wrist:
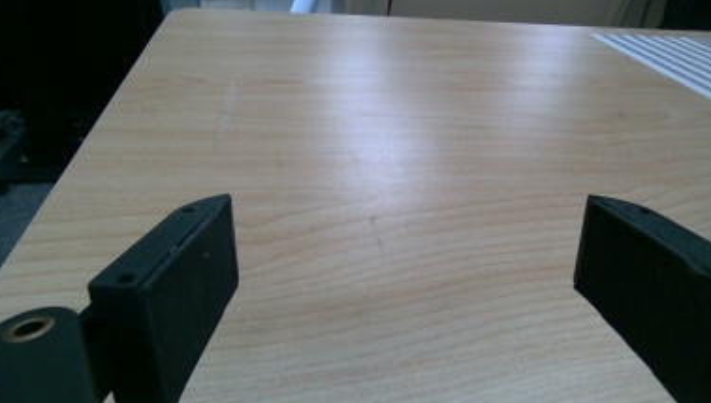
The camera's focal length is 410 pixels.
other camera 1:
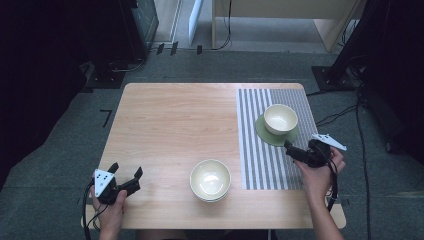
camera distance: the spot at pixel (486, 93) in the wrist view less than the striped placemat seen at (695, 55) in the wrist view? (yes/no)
yes
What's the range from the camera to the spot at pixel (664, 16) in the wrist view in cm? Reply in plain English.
Looks like 131.7 cm.
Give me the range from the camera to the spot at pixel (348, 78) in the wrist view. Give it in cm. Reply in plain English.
That's 32.6 cm.
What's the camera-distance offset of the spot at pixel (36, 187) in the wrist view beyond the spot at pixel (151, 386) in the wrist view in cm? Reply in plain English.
It's 108.1 cm deeper.
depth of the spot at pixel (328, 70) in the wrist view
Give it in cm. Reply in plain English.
It's about 33.6 cm away.
